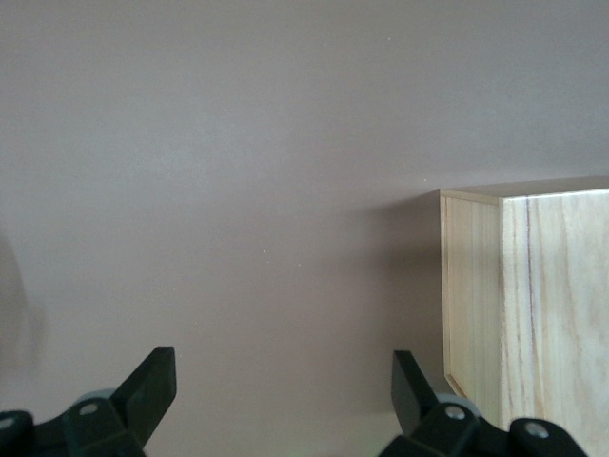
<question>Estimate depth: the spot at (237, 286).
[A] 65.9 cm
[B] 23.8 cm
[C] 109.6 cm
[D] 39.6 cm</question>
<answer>A</answer>
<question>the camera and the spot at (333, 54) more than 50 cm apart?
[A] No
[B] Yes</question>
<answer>B</answer>
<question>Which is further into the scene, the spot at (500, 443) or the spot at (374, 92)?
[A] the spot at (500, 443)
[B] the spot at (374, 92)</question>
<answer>B</answer>
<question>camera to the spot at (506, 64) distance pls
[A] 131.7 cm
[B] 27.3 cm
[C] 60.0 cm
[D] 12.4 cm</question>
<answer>C</answer>
